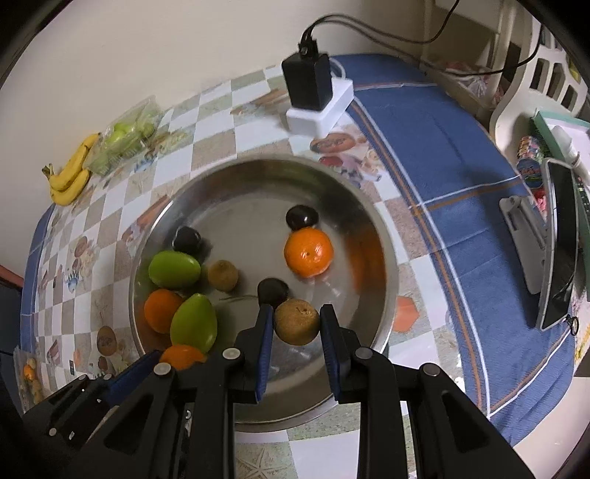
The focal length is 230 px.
shallower of the point at (371, 427) and the point at (122, 254) = The point at (371, 427)
depth to the point at (412, 322) = 0.16 m
the point at (371, 427) to the point at (191, 164) straight line = 0.32 m
